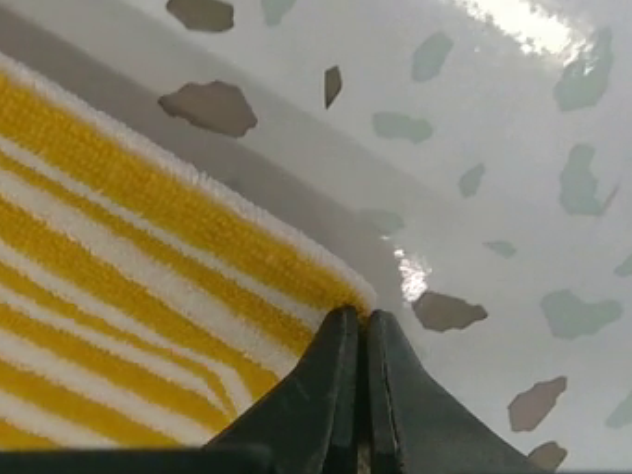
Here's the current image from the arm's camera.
Quick one: depth of the point at [191, 358]? Tell me briefly.
Estimated at 175 mm.

So how far away from us is the point at [43, 287] in this picture? Tell me briefly.
It's 170 mm away.

Tell me the distance from the viewpoint to the point at [412, 430]. Tell me briefly.
Close to 84 mm.

I'd like to know the distance between the point at [497, 447] and the point at [191, 358]. Tell me briefly.
Roughly 105 mm in a straight line.

Camera-to-point at [171, 10] range? Tell me briefly.
The point at [171, 10] sits about 155 mm away.

